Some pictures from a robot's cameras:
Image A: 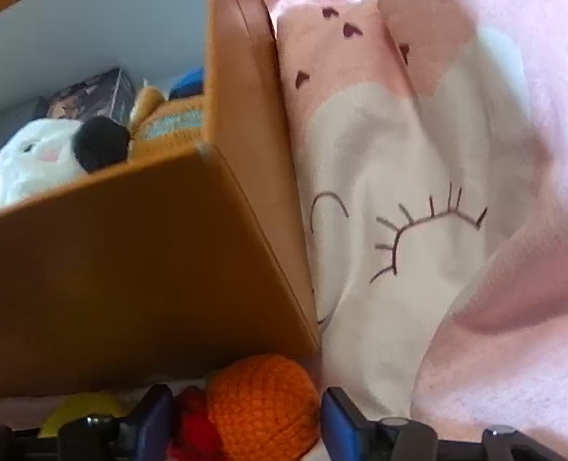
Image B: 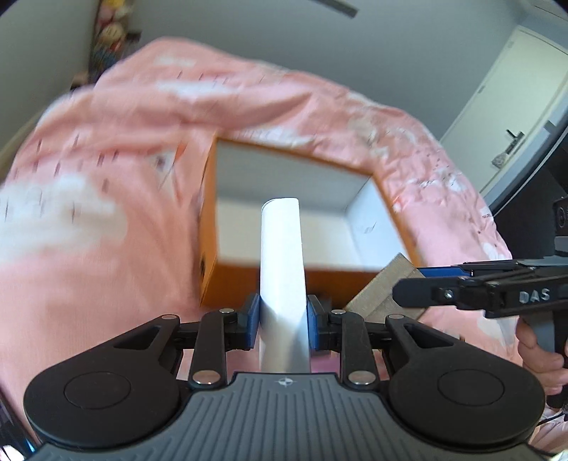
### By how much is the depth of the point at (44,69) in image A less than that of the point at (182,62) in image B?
14.9 inches.

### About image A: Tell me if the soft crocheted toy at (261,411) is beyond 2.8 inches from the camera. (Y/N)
Y.

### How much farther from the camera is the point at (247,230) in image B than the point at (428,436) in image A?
13.1 inches.

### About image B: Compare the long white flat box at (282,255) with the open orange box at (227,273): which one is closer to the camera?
The long white flat box.

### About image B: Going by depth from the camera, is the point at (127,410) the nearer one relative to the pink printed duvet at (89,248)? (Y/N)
Y.

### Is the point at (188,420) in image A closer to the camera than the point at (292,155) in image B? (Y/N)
Y.

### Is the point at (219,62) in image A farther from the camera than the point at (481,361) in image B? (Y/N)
Y.

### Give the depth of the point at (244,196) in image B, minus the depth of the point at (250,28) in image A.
10.7 inches.

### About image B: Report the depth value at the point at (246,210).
17.6 inches.

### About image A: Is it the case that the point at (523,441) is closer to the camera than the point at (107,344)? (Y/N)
Y.

